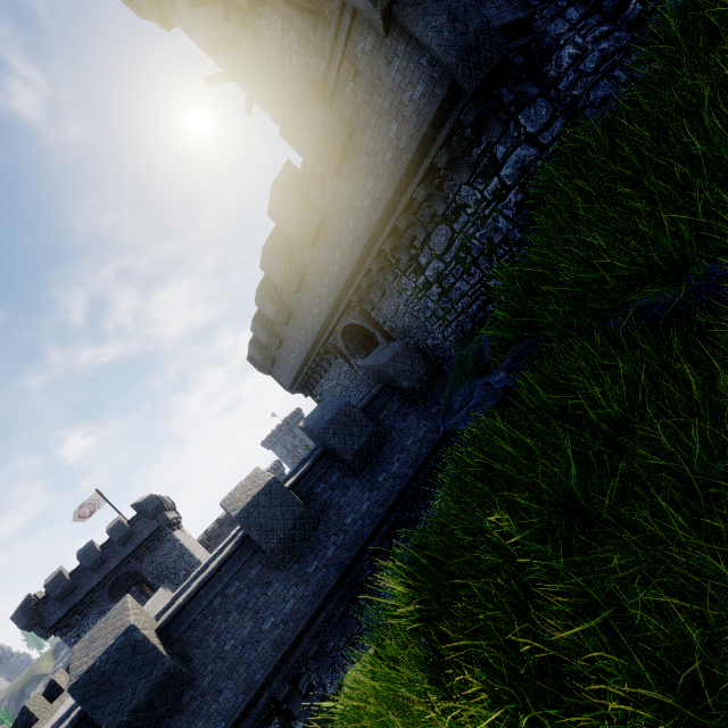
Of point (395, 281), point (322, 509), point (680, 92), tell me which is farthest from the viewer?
point (395, 281)

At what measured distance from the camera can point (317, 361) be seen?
18.5 metres

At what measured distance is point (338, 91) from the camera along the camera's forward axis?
8211 mm

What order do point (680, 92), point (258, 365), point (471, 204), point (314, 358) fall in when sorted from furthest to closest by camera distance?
1. point (258, 365)
2. point (314, 358)
3. point (471, 204)
4. point (680, 92)

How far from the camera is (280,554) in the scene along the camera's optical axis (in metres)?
8.95

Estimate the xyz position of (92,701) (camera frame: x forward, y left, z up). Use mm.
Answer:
(6938, 5171, -6428)

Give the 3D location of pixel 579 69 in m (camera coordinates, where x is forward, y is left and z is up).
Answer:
(7.06, -4.18, 5.70)

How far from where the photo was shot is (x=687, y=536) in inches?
103

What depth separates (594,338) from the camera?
471 centimetres

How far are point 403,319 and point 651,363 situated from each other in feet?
29.3

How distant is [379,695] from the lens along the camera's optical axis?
13.4ft

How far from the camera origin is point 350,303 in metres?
13.9

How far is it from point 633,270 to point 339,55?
7338mm

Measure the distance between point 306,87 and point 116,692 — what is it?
13368mm

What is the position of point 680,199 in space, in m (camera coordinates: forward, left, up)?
(3.70, -3.22, 1.67)

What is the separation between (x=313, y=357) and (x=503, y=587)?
50.7ft

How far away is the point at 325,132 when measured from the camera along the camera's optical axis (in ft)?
28.1

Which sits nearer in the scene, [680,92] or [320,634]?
[680,92]

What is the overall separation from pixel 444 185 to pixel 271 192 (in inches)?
218

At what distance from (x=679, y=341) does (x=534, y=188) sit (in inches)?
169

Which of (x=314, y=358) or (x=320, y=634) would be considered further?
(x=314, y=358)

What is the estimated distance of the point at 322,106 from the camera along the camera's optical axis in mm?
8414

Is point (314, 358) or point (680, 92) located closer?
point (680, 92)
